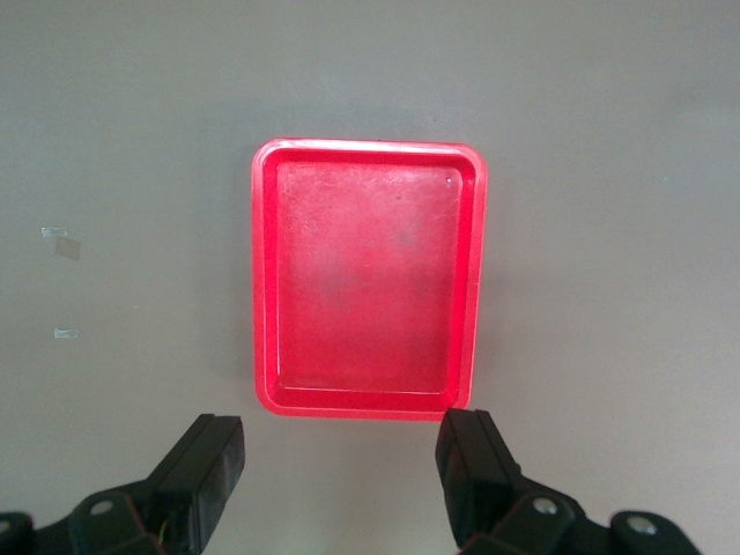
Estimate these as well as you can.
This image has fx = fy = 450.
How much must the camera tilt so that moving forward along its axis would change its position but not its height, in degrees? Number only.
79
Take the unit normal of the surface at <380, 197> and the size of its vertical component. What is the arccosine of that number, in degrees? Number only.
0
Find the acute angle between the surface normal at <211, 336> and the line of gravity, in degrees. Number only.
0
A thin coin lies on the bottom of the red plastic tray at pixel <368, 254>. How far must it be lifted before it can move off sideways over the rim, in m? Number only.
0.027
